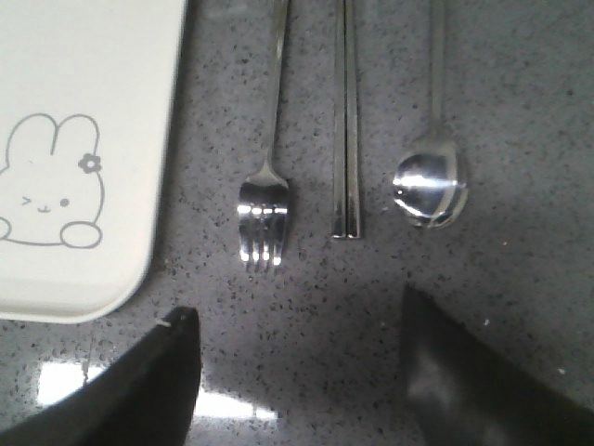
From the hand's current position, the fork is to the left.
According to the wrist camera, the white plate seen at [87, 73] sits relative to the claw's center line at 53 mm up.
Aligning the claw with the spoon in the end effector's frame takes 66 mm right and 5 mm up.
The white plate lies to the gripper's left.
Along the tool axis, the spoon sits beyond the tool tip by 128 mm.
